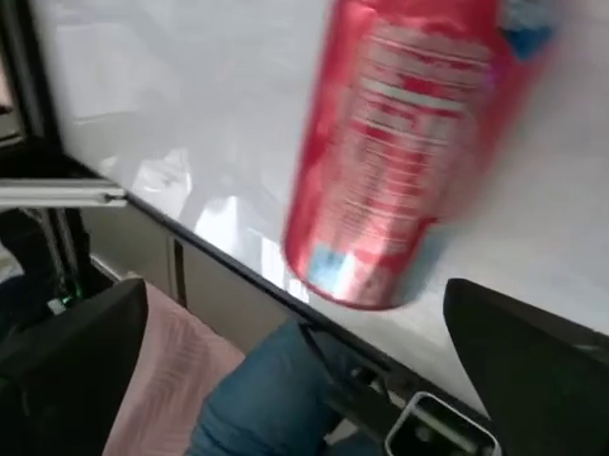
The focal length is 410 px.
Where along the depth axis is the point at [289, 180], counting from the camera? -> Approximately 23.6 cm.
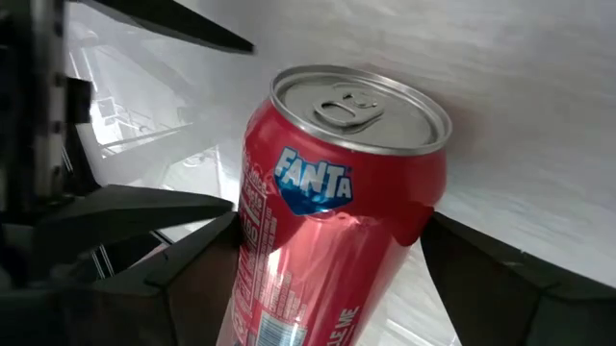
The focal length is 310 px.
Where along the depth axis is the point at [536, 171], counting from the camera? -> Approximately 10.6 cm.
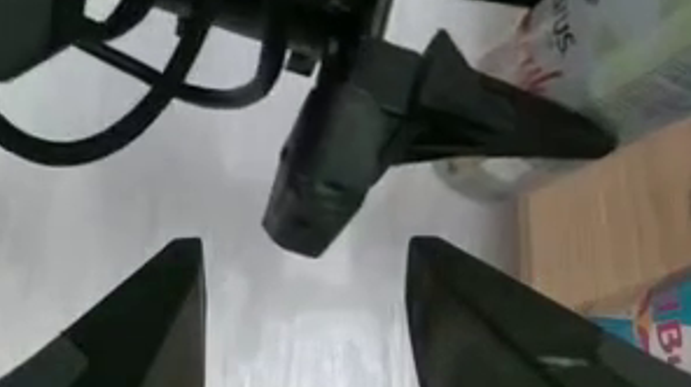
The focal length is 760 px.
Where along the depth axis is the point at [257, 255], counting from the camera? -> Approximately 38.4 cm.
